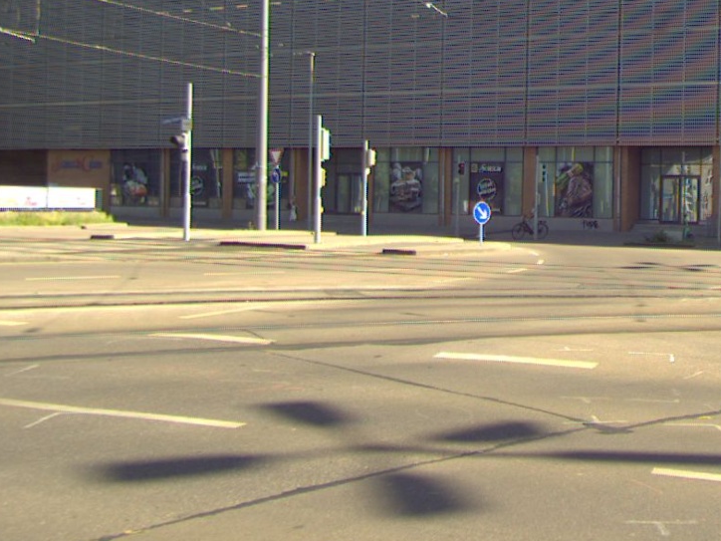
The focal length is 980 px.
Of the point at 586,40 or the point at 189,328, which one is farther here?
the point at 586,40

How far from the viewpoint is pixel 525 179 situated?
53.7 m

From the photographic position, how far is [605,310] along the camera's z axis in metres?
11.6

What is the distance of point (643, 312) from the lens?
11439 mm

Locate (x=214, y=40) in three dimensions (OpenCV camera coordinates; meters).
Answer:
(-9.17, -14.27, 64.87)

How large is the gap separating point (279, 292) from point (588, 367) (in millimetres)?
6573

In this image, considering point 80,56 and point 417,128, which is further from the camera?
point 80,56

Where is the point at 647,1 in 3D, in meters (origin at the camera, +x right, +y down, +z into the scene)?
(14.84, -13.41, 48.64)

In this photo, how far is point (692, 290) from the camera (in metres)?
14.3

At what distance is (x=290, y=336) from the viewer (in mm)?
9595

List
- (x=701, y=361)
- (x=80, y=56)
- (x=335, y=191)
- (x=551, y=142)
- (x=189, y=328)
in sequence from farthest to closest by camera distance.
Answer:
1. (x=80, y=56)
2. (x=335, y=191)
3. (x=551, y=142)
4. (x=189, y=328)
5. (x=701, y=361)

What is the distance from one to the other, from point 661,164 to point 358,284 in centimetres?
4063

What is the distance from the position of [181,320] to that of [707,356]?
17.7 feet

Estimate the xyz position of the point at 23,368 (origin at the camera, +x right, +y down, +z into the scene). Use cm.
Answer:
(-242, 67, 785)

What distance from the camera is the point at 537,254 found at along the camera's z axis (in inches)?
913

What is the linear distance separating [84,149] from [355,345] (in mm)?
66649

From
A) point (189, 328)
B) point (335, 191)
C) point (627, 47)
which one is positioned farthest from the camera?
point (335, 191)

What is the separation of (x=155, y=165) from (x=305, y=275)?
5431 cm

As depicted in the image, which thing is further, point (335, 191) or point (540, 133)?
point (335, 191)

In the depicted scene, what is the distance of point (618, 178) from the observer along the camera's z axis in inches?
1994

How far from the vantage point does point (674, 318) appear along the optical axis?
10.8m

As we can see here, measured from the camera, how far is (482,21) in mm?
54074

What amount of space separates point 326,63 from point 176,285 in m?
47.2
